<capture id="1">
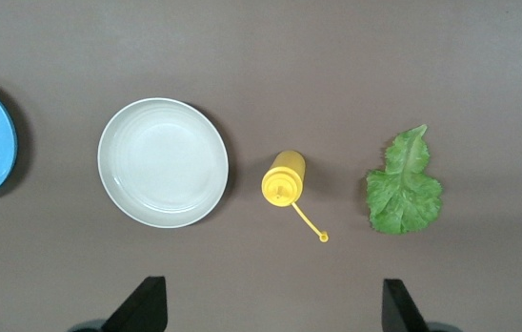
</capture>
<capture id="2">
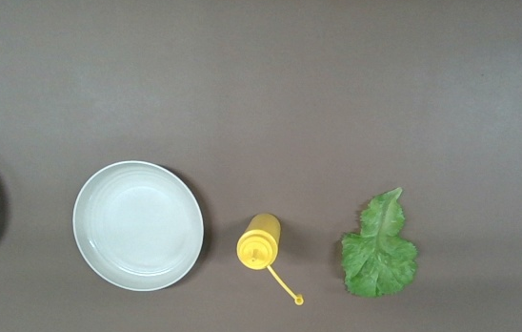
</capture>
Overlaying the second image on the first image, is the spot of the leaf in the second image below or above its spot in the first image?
Below
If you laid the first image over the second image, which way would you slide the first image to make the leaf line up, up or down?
Down
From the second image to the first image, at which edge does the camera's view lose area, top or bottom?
Top
